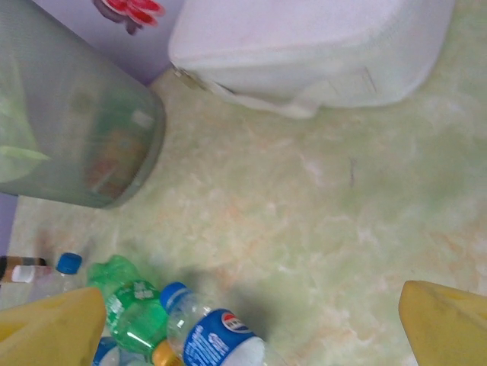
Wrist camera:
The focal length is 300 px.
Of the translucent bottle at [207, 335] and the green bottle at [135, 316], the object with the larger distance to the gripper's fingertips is the green bottle.
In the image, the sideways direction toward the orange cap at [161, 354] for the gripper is left.
